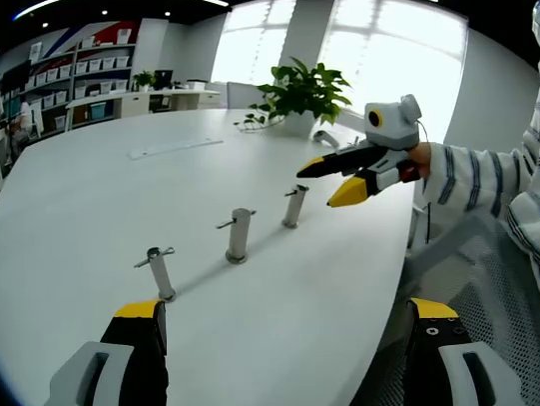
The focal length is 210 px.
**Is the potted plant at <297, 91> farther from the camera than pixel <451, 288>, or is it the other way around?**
pixel <451, 288>

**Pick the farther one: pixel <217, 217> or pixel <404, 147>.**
pixel <217, 217>

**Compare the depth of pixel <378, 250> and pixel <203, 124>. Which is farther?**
pixel <203, 124>

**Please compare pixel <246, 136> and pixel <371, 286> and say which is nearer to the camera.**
pixel <371, 286>

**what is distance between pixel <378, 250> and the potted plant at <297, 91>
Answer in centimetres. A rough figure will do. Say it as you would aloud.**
seventy-four centimetres

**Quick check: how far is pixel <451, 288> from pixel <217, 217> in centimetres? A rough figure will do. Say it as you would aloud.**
one hundred seventy-seven centimetres

